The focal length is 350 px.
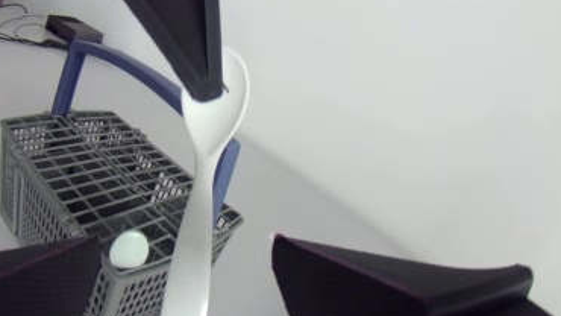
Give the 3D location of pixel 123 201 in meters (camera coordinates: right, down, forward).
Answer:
(-0.122, 0.035, 0.250)

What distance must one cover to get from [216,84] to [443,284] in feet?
0.36

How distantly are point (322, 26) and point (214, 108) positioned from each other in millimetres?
662

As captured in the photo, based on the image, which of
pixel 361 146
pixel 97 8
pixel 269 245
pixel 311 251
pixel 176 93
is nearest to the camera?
pixel 311 251

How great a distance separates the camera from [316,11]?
730mm

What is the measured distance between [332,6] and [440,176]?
0.42 metres

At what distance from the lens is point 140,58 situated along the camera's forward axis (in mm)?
987

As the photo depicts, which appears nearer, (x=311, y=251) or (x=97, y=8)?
(x=311, y=251)

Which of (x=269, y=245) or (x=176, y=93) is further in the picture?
(x=269, y=245)

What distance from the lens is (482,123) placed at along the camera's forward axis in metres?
0.61

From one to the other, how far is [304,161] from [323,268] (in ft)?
2.37

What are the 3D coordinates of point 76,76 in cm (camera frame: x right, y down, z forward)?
(-20.4, -8.5, 29.9)

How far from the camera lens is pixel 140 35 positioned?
97.6 cm

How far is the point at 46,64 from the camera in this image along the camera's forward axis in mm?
707

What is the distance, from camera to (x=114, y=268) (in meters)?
0.19

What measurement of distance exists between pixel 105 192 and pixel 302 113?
1.913 ft

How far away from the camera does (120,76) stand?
0.86 m

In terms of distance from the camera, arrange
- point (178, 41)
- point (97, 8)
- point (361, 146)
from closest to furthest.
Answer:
point (178, 41) → point (361, 146) → point (97, 8)

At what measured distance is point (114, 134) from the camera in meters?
0.34

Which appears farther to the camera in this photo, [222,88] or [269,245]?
[269,245]

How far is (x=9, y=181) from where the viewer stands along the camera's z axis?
0.26 meters

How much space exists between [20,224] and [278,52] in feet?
2.17

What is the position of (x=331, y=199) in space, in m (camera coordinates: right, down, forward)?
(0.116, 0.092, 0.771)
